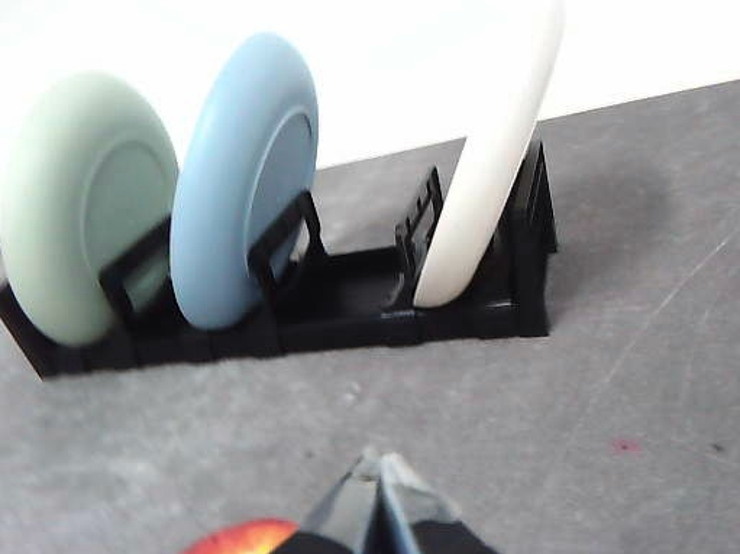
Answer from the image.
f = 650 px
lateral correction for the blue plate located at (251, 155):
left
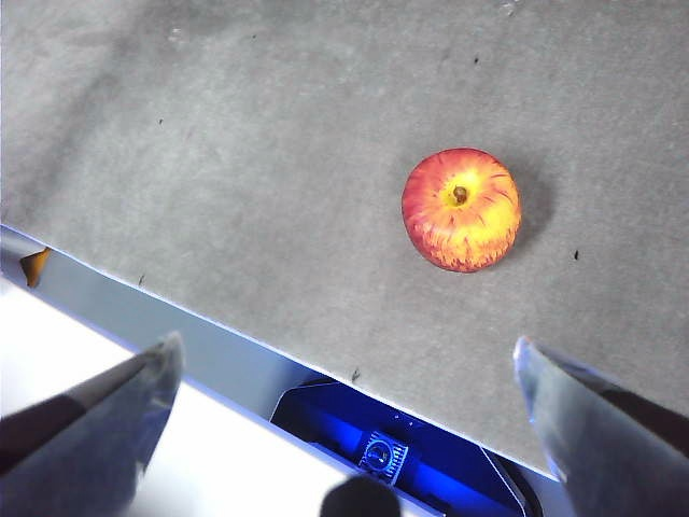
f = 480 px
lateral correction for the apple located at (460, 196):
right
